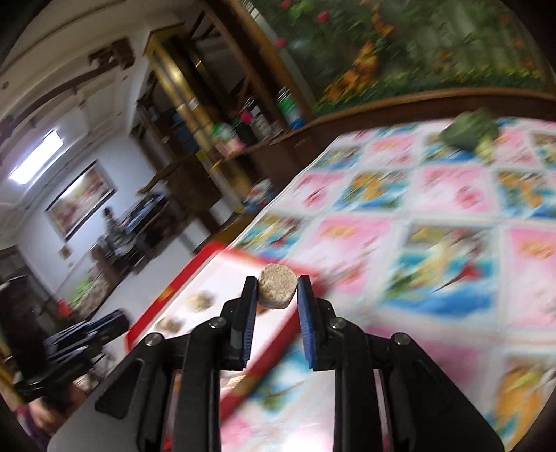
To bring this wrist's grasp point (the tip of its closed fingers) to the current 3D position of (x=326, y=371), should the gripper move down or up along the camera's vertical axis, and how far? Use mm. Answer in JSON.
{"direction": "down", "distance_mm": 92}

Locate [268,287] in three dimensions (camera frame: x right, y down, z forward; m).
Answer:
(-0.004, 0.033, 0.117)

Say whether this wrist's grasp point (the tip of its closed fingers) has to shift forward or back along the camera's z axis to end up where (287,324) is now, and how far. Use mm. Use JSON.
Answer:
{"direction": "forward", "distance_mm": 58}

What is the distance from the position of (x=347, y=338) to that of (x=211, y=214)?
126.8cm

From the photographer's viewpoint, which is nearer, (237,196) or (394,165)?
(394,165)

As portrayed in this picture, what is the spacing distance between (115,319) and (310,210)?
353 mm

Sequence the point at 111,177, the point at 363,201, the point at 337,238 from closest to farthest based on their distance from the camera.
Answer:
the point at 337,238 < the point at 363,201 < the point at 111,177

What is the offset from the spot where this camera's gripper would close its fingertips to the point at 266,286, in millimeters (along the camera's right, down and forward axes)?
(-6, -4, -12)

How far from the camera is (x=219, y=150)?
6.762ft

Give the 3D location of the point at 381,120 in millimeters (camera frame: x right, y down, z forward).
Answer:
(622, -639, 1025)

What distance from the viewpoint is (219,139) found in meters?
1.95

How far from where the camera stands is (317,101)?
1.30 metres

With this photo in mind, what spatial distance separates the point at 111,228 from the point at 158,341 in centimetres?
417.7

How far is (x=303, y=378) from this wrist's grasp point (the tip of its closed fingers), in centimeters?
11.1

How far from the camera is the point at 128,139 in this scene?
3.92m

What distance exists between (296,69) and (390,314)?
156.1 cm

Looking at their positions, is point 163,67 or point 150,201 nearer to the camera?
point 163,67

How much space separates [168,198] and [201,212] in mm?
2811

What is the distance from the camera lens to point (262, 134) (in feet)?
5.78

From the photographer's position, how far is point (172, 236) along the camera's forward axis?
3.68 meters

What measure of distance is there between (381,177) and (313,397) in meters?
0.37

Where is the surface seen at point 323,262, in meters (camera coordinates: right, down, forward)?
(0.063, 0.044, 0.277)

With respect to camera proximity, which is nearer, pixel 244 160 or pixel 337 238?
pixel 337 238

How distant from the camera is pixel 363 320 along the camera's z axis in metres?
0.18

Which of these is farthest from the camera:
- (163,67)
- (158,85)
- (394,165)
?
(158,85)

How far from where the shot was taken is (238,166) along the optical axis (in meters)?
2.15

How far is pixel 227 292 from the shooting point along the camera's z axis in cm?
30.3
